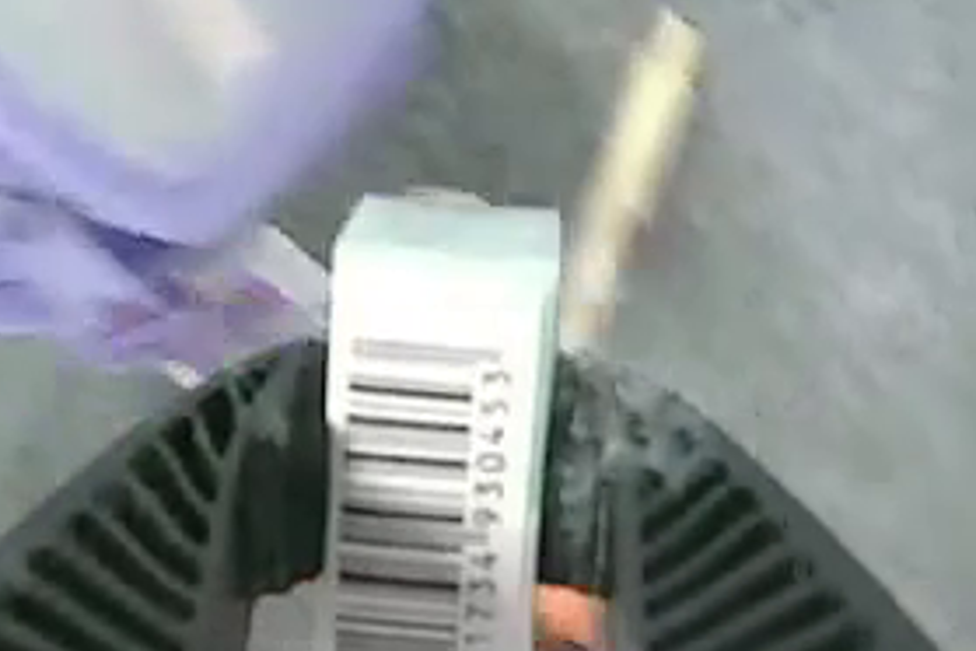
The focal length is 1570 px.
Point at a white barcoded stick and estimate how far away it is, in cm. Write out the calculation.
Pixel: (435, 614)
Edge pixels: (319, 584), (529, 594)
Apparent size = √((529 - 319)² + (594 - 584)²) = 210 px
Real size ≈ 1.6 cm
Distance from the camera = focal length × real size / apparent size = 1570 × 1.6 / 210 = 12.0 cm
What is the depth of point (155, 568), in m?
0.10
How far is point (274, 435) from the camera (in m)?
0.12
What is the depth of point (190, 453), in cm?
11.5
